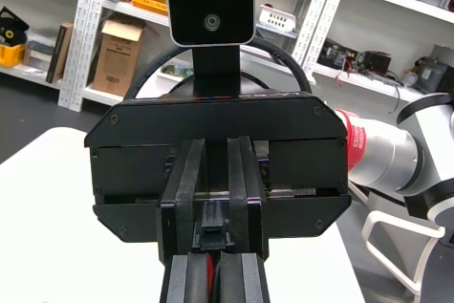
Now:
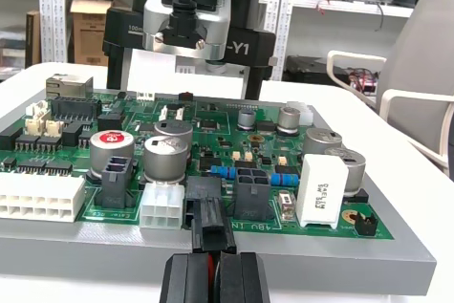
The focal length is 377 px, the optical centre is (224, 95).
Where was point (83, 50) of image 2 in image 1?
[105, 68]
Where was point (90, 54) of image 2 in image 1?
[110, 72]
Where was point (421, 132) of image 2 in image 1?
[399, 252]
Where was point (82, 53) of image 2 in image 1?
[104, 70]
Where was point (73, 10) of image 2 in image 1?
[104, 30]
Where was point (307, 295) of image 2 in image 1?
out of view
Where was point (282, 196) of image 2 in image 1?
out of view
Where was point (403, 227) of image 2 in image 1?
out of view
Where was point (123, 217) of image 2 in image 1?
out of view
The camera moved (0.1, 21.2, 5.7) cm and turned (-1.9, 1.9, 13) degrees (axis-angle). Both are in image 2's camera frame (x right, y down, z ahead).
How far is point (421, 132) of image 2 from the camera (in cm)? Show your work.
Same point in image 1: (399, 252)
Lens distortion: small
Without the rotation = (399, 252) rotated by (1.9, -1.9, -13) degrees = (411, 195)
Shift in y = 195 - 132 = 63 px
Pixels from centre = 195 - 95 = 100 px
Depth = (focal length * move down - pixels from centre * move ahead) / shift = (377 * 21.2 - 100 * 5.7) / 63 = (7992.4 - 570) / 63 = 7422.4 / 63 = 117.8 cm
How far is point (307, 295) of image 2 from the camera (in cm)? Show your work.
Same point in image 1: out of view, so can't triangulate
Depth by eye ≈ 14.2 cm
